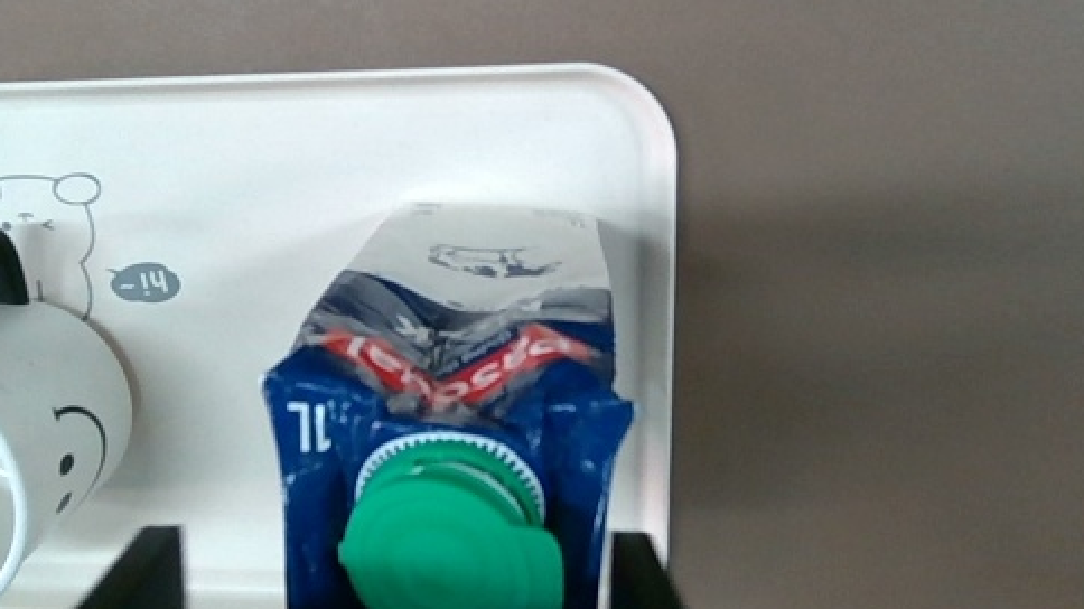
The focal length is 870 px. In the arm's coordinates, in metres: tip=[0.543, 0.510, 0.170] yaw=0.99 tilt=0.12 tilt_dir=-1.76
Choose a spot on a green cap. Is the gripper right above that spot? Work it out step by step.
Green cap: at (451, 560)
Where the gripper would land: (403, 565)
Offset right in the image ≈ 0.011 m
Offset up in the image ≈ 0.012 m
Image right, in the arm's axes = (cos(yaw), sin(yaw)) = (cos(0.99), sin(0.99)) = (0.549, 0.836)
Image up, in the arm's axes = (-sin(yaw), cos(yaw)) = (-0.836, 0.549)
Move = offset right × image right + offset up × image up = 0.011 × (0.549, 0.836) + 0.012 × (-0.836, 0.549) = (-0.004, 0.016) m
New position = tip + move = (0.543, 0.510) + (-0.004, 0.016) = (0.539, 0.526) m
Length of the move = √((-0.004)² + 0.016²) = 0.016 m
Lined up (within 0.02 m)? 0.016 < 0.02, so yes
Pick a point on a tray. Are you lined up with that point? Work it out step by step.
Tray: at (182, 211)
Where the gripper would land: (403, 565)
Offset right in the image ≈ -0.112 m
Offset up in the image ≈ 0.047 m
Image right, in the arm's axes = (cos(yaw), sin(yaw)) = (cos(0.99), sin(0.99)) = (0.549, 0.836)
Image up, in the arm's axes = (-sin(yaw), cos(yaw)) = (-0.836, 0.549)
Move = offset right × image right + offset up × image up = -0.112 × (0.549, 0.836) + 0.047 × (-0.836, 0.549) = (-0.101, -0.068) m
New position = tip + move = (0.543, 0.510) + (-0.101, -0.068) = (0.442, 0.442) m
Length of the move = √((-0.101)² + (-0.068)²) = 0.122 m
Lined up (within 0.02 m)? 0.122 ≥ 0.02, so no
